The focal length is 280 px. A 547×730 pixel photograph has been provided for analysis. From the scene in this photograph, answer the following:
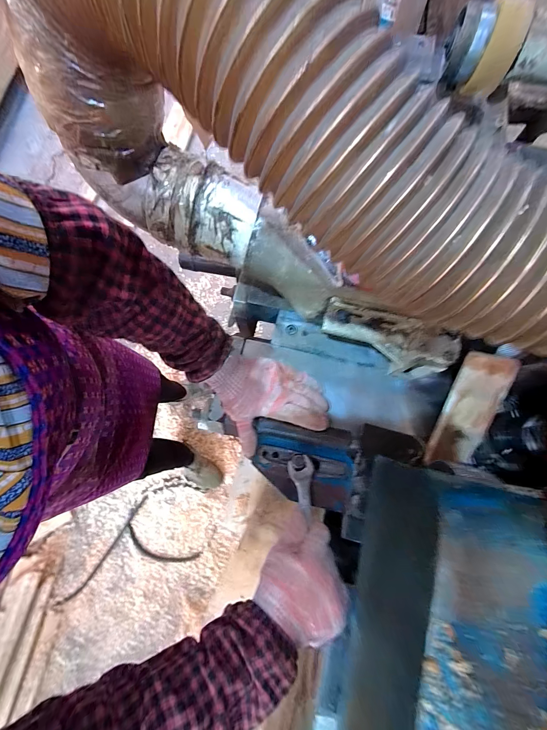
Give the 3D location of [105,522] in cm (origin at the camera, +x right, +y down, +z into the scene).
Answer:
(-66.9, 62.7, 112.4)

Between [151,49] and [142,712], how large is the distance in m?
0.486

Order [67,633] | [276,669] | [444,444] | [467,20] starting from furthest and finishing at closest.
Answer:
[67,633] → [467,20] → [444,444] → [276,669]

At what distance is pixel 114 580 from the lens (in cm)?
107.2

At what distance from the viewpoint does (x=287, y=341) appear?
454mm

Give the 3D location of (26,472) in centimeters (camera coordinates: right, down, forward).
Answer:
(-16.0, 7.0, 18.3)

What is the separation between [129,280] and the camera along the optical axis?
247mm

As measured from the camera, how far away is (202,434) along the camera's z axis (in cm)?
119.0

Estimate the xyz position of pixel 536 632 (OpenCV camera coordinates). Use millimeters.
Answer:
(180, 183, 193)

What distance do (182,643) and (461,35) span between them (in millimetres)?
966

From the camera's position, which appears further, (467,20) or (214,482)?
(214,482)

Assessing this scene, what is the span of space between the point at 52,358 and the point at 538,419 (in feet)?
1.615

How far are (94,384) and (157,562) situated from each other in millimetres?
1021

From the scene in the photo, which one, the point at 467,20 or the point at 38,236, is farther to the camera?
the point at 467,20

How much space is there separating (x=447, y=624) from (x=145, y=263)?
361 mm

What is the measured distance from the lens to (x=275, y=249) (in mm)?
356

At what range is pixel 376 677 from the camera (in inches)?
9.65

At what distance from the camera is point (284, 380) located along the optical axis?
402mm

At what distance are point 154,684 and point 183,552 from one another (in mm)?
989

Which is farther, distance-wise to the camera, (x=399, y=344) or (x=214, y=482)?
(x=214, y=482)

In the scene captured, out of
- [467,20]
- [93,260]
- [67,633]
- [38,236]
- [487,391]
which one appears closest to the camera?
[38,236]

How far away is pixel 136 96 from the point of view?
0.265m

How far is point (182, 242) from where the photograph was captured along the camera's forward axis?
369 millimetres
